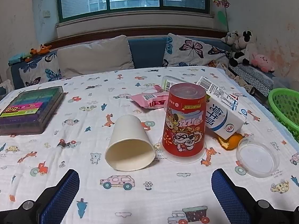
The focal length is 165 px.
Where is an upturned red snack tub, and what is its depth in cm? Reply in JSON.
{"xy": [185, 120], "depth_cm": 23.0}
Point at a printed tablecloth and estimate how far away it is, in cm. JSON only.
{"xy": [134, 212], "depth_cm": 20.1}
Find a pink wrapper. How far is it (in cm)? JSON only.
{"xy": [149, 100], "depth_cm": 38.9}
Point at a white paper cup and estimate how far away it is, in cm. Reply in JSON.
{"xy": [130, 144], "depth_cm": 25.6}
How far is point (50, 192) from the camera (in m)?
0.077
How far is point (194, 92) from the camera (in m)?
0.227
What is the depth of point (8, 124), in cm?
33.4
